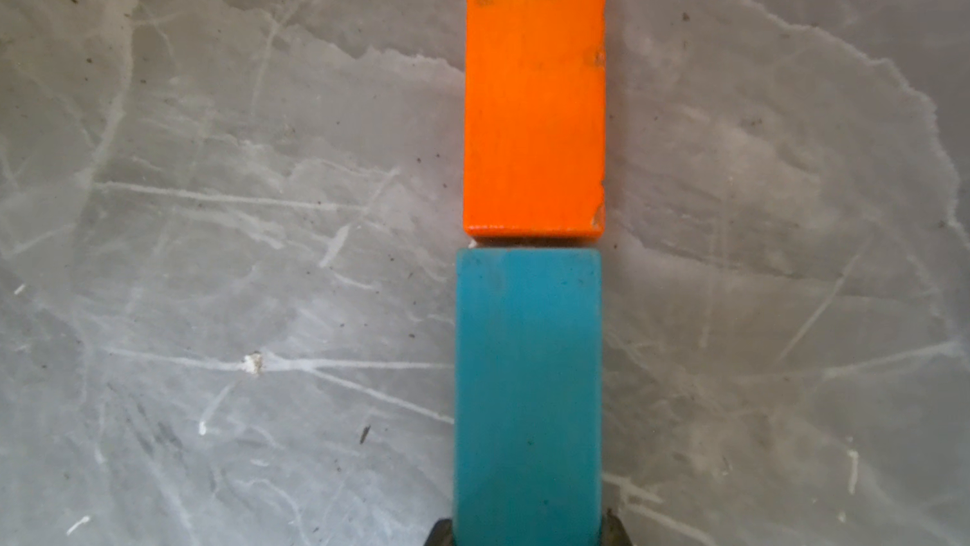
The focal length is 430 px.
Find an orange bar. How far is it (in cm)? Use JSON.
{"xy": [533, 134], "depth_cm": 8.9}
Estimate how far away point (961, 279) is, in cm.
9.5
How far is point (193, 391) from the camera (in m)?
0.106
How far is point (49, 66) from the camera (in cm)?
11.1
